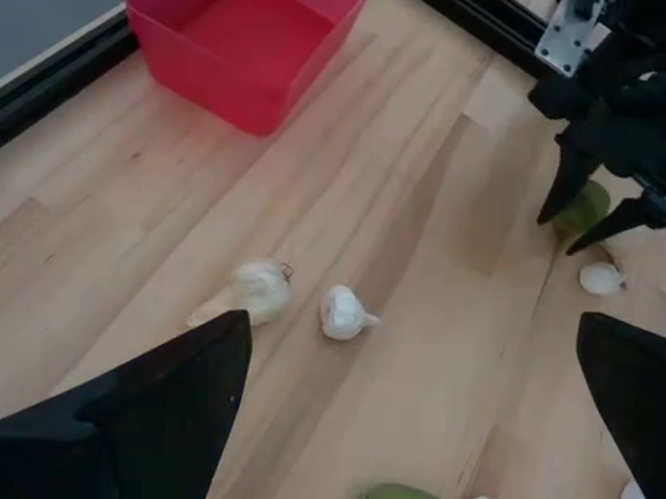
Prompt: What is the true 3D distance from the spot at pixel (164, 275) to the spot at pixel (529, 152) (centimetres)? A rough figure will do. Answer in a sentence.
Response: From the spot at pixel (164, 275) to the spot at pixel (529, 152) it is 35 centimeters.

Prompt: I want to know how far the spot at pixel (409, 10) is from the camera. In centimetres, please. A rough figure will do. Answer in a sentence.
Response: The camera sees the spot at pixel (409, 10) at a depth of 50 centimeters.

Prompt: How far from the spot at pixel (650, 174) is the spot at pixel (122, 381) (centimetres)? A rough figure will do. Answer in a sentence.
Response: The distance of the spot at pixel (122, 381) from the spot at pixel (650, 174) is about 36 centimeters.

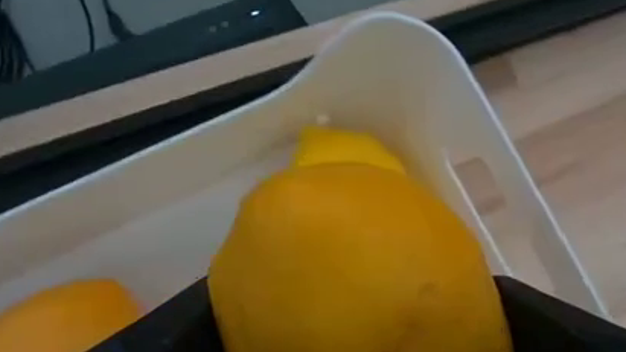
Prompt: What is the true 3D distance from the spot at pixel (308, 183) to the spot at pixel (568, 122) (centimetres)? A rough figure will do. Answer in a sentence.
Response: From the spot at pixel (308, 183) to the spot at pixel (568, 122) it is 20 centimeters.

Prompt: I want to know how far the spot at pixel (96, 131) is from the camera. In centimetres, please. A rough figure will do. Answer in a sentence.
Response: The camera sees the spot at pixel (96, 131) at a depth of 20 centimeters.

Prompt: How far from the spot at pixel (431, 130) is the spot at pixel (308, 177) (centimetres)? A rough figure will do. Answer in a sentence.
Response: The distance of the spot at pixel (308, 177) from the spot at pixel (431, 130) is about 9 centimeters.

